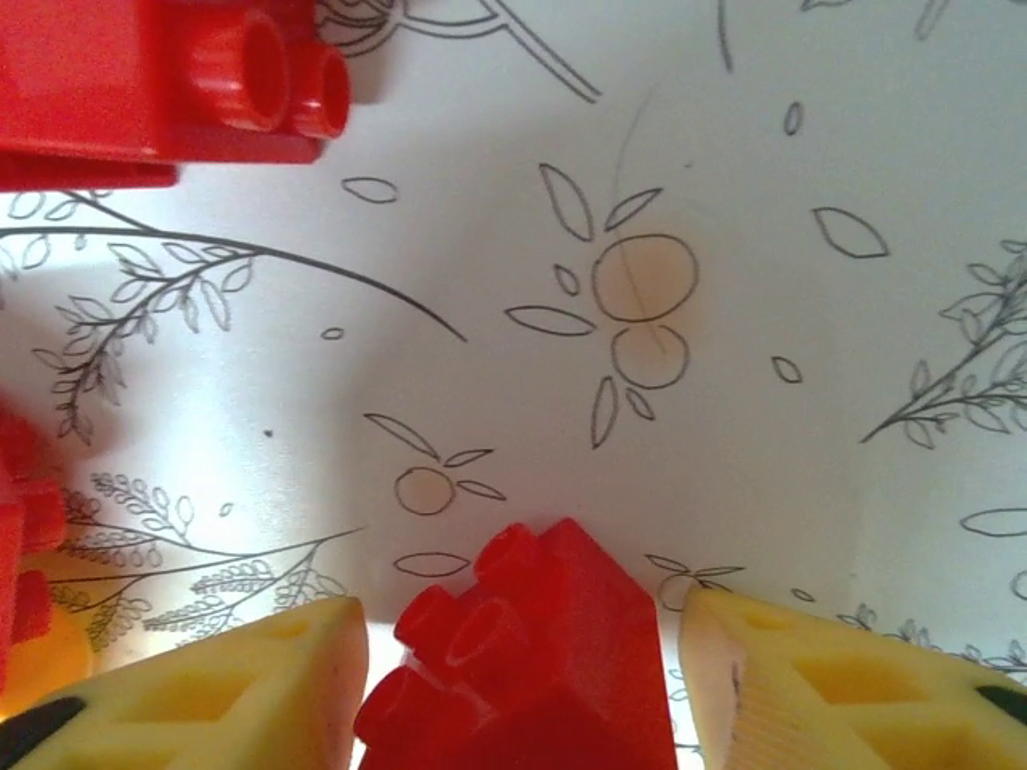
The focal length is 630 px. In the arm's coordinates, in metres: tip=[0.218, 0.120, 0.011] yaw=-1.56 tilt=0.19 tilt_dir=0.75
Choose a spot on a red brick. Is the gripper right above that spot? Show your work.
Red brick: at (528, 682)
Going straight down, the gripper lands at: (526, 623)
Error right in the picture: about 0.003 m
Error up in the picture: about 0.010 m (as if seen from straight overhead; perspective puts the point's pixel below the landing spot)
Picture right, in the arm's axes = (cos(yaw), sin(yaw)) = (cos(-1.56), sin(-1.56)) = (0.011, -1.000)
Picture up, in the arm's axes = (-sin(yaw), cos(yaw)) = (1.000, 0.011)
Move = error right * picture right + error up * picture up = 0.003 * (0.011, -1.000) + 0.010 * (1.000, 0.011) = (0.010, -0.003) m
New position = tip + move = (0.218, 0.120) + (0.010, -0.003) = (0.228, 0.117) m
Length of the move = sqrt(0.010^2 + (-0.003)^2) = 0.010 m
Lined up (within 0.02 m)? 0.010 < 0.02, so yes
